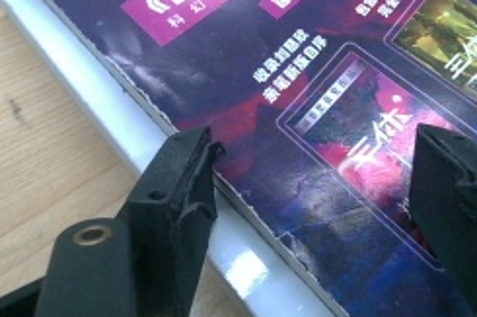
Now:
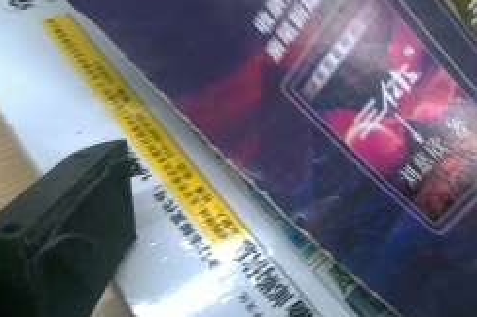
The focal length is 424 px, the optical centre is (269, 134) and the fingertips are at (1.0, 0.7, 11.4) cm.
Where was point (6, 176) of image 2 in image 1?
[83, 145]
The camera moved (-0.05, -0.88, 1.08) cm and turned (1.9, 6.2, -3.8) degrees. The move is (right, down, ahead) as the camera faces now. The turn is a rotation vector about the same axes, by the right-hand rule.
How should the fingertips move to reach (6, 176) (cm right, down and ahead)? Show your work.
In image 1: (83, 145)
Lens distortion: small
Without the rotation = (83, 145) rotated by (-1.9, -6.2, 3.8) degrees = (24, 145)
Disparity in y = 145 - 176 = -31 px
Pixels from centre = 145 - 134 = 11 px
Depth = (focal length · move down - pixels from centre · move ahead) / disparity = (424 · (-0.88) - 11 · 1.08) / (-31) = (-373.12 - 11.88) / (-31) = -385 / (-31) = 12.4 cm
Right of the camera = (x - centre x) · depth / focal length = (6 - 269) · 12.4 / 424 = -7.7 cm
Down from the camera = (y - centre y) · depth / focal length = (176 - 134) · 12.4 / 424 = 1.2 cm
From the fingertips = (right, down, depth) - fingertips = (-7.7, 1.2, 12.4) - (1.0, 0.7, 11.4) = (-8.7, 0.5, 1.0) cm
Between the fingers? no
